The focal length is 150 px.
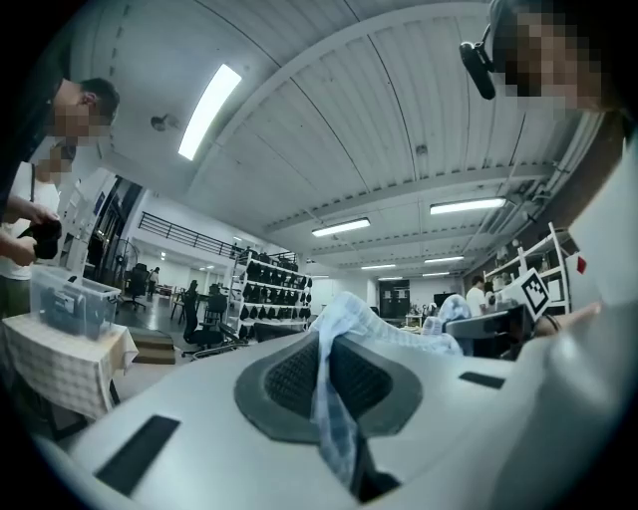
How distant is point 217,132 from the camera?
1.231 metres

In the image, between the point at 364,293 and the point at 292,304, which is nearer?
the point at 292,304

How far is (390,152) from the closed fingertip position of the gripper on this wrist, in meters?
2.134

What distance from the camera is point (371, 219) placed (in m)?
3.085

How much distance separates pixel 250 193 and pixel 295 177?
38.44 inches

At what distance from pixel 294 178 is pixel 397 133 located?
1.526 metres

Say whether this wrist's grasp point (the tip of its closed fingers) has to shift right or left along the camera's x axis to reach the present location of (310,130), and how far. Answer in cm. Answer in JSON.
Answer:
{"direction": "left", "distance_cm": 13.1}

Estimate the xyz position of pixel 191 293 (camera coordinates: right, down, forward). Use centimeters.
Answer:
(-209.1, 58.6, 194.6)

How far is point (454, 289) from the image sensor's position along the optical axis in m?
4.289

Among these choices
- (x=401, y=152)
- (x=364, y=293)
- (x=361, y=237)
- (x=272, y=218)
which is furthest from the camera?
(x=364, y=293)

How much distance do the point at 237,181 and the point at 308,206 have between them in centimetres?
135.9

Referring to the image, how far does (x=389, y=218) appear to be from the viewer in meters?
2.972

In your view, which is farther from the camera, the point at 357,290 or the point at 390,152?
the point at 357,290

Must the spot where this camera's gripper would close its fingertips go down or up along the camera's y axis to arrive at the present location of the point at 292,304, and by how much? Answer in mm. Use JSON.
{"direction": "down", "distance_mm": 1137}

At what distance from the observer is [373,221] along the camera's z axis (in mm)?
3150

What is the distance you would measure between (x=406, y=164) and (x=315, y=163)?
1.222 m

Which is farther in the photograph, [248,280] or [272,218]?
[272,218]

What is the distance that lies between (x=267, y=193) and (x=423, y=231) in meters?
3.623

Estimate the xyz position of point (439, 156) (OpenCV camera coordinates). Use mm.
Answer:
(1494, -1280, 1404)

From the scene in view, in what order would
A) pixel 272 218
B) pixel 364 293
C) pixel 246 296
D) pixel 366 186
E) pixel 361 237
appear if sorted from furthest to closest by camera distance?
1. pixel 364 293
2. pixel 361 237
3. pixel 272 218
4. pixel 246 296
5. pixel 366 186

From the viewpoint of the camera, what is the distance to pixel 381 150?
1536 mm

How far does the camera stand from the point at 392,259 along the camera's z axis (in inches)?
188.26

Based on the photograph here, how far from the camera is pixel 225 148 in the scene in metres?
1.537

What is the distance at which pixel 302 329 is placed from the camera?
4.161 meters

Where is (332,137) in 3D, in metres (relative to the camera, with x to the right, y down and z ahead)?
(0.124, -1.365, 1.448)

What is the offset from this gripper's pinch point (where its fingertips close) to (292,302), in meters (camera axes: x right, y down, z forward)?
(-0.735, 1.085, 3.538)

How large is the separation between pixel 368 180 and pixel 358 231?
67.21 inches
